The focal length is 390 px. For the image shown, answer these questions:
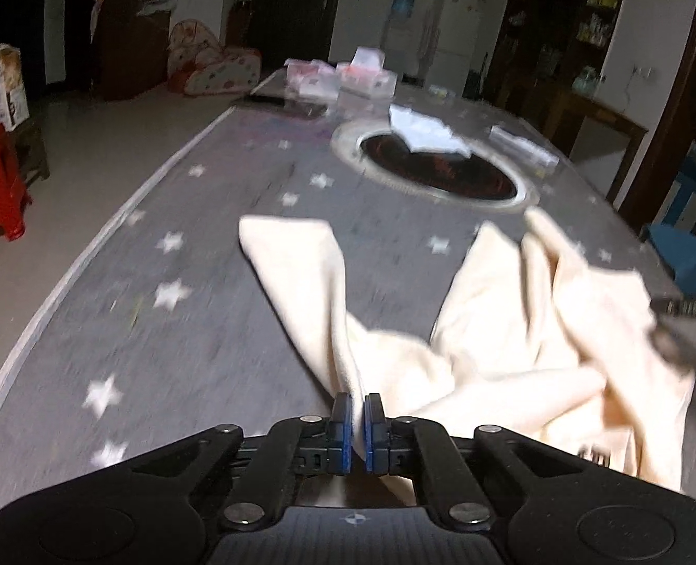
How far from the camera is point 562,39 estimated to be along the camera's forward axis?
282.3cm

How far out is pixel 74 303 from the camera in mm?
229

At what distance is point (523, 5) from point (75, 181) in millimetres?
4788

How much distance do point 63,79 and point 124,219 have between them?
4793mm

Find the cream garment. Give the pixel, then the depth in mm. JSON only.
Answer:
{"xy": [511, 338], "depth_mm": 258}

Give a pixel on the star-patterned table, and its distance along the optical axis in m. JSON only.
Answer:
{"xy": [147, 254], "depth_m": 0.280}

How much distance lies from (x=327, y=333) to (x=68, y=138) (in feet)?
9.883

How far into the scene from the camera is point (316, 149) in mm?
490

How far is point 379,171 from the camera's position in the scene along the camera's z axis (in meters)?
0.466

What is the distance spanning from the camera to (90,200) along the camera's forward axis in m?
1.548

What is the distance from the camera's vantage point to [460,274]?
30.7 centimetres

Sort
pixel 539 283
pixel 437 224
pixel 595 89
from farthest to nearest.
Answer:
pixel 595 89, pixel 437 224, pixel 539 283

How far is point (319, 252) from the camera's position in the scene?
0.931ft

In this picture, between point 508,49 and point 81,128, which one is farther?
point 508,49

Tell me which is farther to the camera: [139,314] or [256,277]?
[256,277]

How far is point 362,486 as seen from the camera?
171 millimetres

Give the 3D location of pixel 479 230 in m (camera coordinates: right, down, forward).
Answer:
(0.126, -0.051, 0.355)

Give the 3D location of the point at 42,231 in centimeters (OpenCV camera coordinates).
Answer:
(-137.7, -25.7, 132.9)

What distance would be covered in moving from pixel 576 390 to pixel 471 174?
411mm
